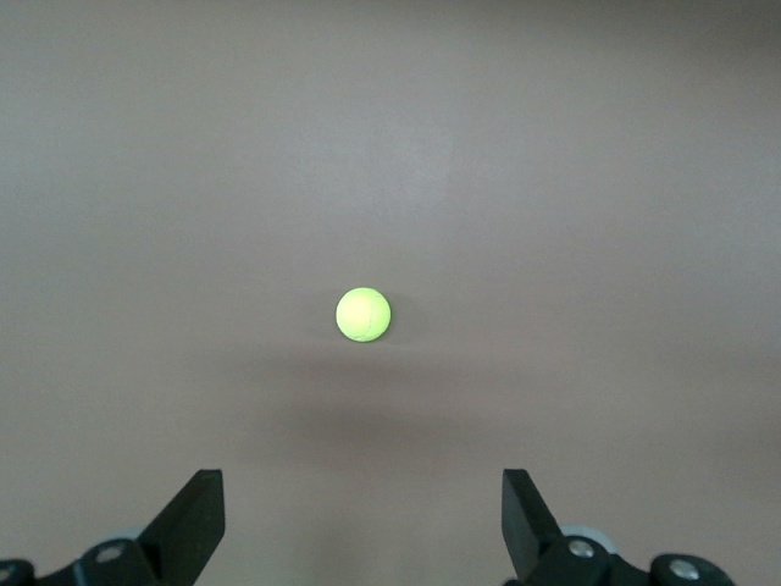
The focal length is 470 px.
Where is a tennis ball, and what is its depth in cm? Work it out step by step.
Pixel: (363, 313)
Opposite edges: (336, 314), (391, 314)
Apparent size = 391 − 336 = 55 px
True size ≈ 6.6 cm
Distance from the camera = focal length × true size / apparent size = 470 × 6.6 / 55 = 56.4 cm
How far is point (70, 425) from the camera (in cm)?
63.2
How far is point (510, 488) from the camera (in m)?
0.149
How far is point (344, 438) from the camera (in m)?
0.631
